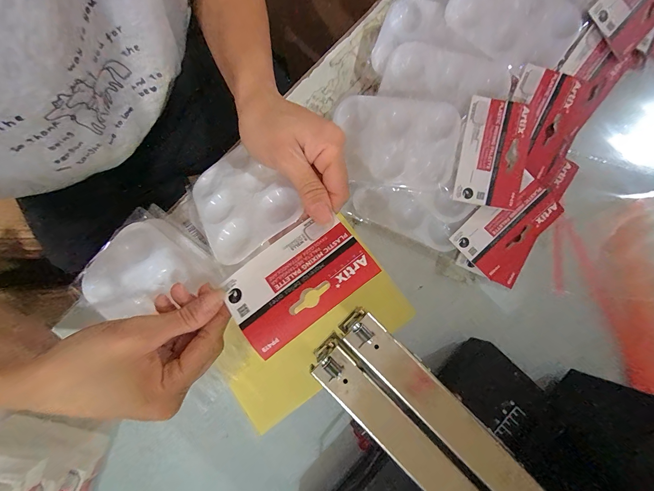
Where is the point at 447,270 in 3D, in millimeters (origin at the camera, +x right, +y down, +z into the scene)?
(129, 27, 312)

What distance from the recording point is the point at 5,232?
0.474 meters

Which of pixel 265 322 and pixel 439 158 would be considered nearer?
pixel 265 322

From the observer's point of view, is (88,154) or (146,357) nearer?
(146,357)

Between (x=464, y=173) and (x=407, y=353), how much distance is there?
0.603 ft

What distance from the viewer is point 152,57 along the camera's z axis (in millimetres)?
233

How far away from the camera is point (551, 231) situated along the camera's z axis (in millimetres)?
321

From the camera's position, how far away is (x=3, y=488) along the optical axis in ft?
0.703

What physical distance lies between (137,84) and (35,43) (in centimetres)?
8.1

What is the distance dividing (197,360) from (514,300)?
1.007ft

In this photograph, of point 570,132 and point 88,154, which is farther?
point 570,132

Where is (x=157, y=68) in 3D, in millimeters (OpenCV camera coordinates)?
(-141, -147, 243)

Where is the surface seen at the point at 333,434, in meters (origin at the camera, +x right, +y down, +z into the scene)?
(0.006, 0.186, 0.289)

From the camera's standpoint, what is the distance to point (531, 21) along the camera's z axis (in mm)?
285

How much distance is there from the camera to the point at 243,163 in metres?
0.263

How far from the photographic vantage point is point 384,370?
193mm

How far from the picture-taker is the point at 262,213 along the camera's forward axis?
23.5 centimetres

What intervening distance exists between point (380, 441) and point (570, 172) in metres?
0.320

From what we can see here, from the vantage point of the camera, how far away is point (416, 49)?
0.993 ft

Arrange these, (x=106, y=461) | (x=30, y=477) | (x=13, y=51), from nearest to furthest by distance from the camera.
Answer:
(x=13, y=51) → (x=30, y=477) → (x=106, y=461)

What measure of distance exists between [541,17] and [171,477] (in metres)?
0.580

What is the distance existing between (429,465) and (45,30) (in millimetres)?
351

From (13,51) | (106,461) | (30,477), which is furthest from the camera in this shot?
(106,461)
